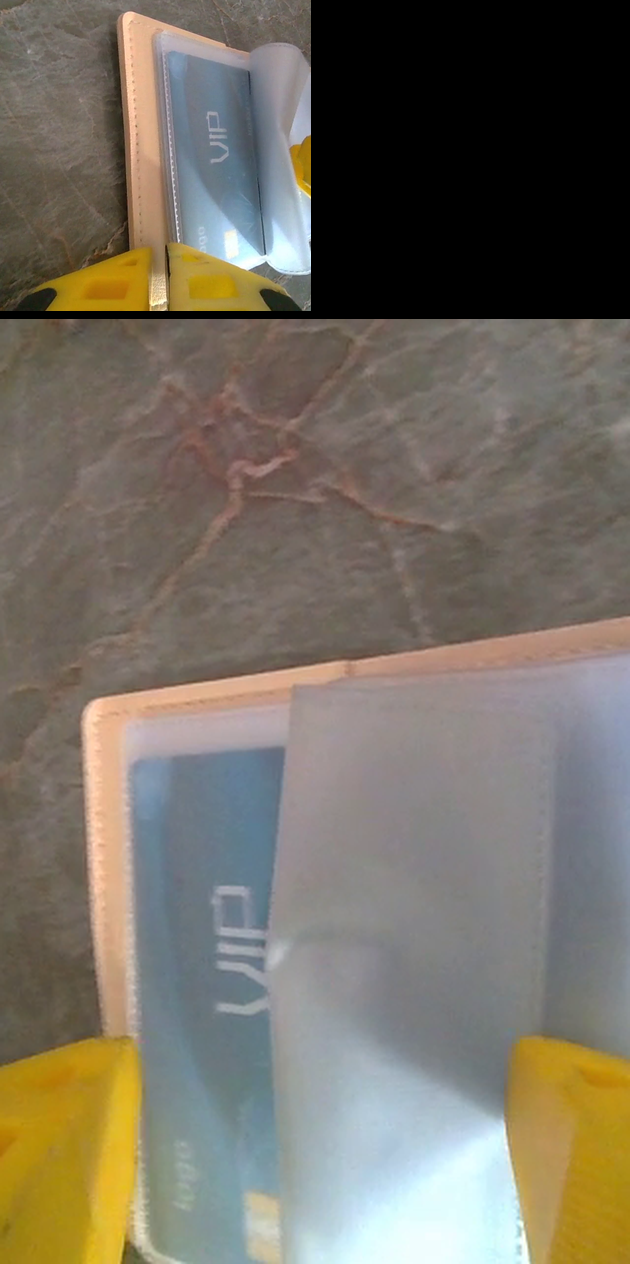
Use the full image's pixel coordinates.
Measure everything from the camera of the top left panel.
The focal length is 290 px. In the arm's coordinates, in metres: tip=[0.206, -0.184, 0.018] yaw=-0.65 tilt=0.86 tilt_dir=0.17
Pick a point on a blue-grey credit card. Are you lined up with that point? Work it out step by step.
Blue-grey credit card: at (214, 175)
Spot straight below the gripper: (142, 254)
Offset right in the picture ≈ 0.025 m
Offset up in the picture ≈ 0.028 m
Picture right, in the arm's axes = (cos(yaw), sin(yaw)) = (cos(-0.65), sin(-0.65)) = (0.796, -0.605)
Picture up, in the arm's axes = (-sin(yaw), cos(yaw)) = (0.605, 0.796)
Move = offset right · picture right + offset up · picture up = 0.025 · (0.796, -0.605) + 0.028 · (0.605, 0.796) = (0.037, 0.007) m
New position = tip + move = (0.206, -0.184) + (0.037, 0.007) = (0.243, -0.177) m
Distance to move = √(0.037² + 0.007²) = 0.038 m
Lined up (within 0.02 m)? 0.038 ≥ 0.02, so no
